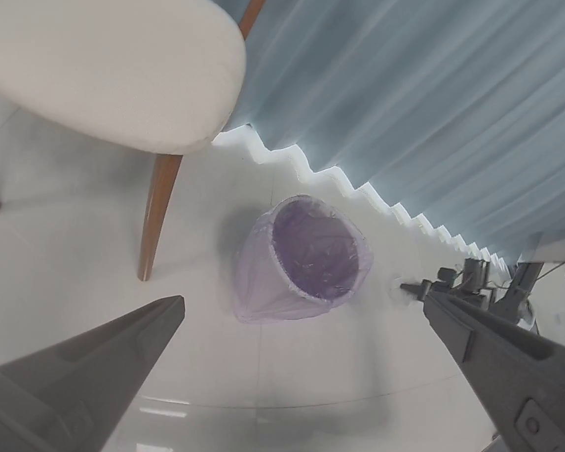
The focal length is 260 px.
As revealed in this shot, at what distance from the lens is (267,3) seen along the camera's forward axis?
19.58 inches

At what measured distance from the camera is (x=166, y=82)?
0.687 ft

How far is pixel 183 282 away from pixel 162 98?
19.55 inches

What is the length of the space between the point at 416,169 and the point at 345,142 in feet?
1.114

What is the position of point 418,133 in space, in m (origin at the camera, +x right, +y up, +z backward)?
(0.486, 0.315, -0.792)

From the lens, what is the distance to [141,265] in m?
0.492

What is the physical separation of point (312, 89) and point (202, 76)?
0.559 metres

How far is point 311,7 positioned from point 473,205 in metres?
1.156

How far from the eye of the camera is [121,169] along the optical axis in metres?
0.644

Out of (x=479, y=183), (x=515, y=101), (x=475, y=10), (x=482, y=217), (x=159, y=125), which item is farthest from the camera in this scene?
(x=482, y=217)

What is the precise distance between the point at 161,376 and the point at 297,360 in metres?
0.329

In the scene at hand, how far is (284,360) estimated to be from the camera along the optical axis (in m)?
0.633

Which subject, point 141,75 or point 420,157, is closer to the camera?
point 141,75

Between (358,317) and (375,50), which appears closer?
(375,50)

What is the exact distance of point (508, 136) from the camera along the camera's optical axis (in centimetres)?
72.0

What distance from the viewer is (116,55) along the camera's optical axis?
189mm

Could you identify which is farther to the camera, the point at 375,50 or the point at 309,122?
the point at 309,122

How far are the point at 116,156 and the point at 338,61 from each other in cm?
69.9

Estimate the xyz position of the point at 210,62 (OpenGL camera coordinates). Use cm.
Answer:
(-8.8, 18.7, -25.5)

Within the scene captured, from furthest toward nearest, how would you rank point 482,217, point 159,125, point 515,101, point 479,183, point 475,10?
point 482,217 > point 479,183 > point 515,101 > point 475,10 > point 159,125

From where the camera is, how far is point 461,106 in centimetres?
66.1

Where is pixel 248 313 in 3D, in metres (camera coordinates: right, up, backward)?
(-0.080, -0.209, -0.612)

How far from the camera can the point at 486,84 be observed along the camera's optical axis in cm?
57.5
